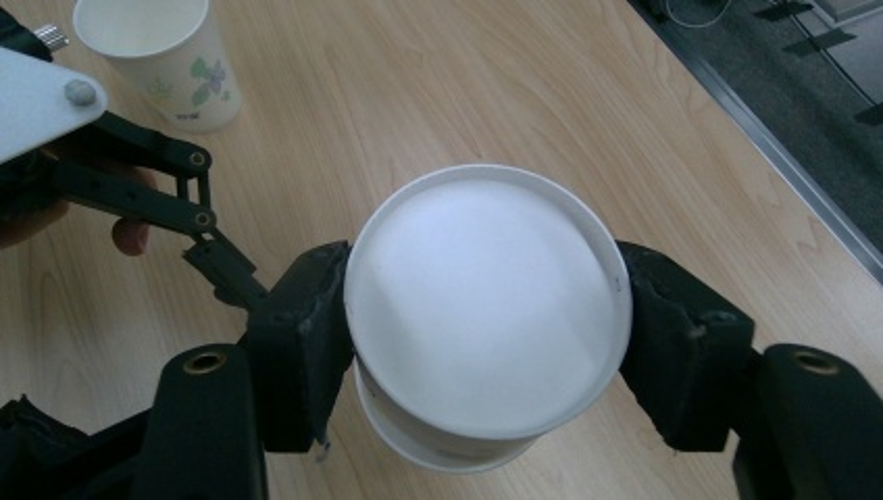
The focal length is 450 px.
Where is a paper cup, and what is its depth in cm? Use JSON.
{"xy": [488, 294], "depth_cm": 8.7}
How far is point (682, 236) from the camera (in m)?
0.301
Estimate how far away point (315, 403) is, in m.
0.073
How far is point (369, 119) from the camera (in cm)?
32.7
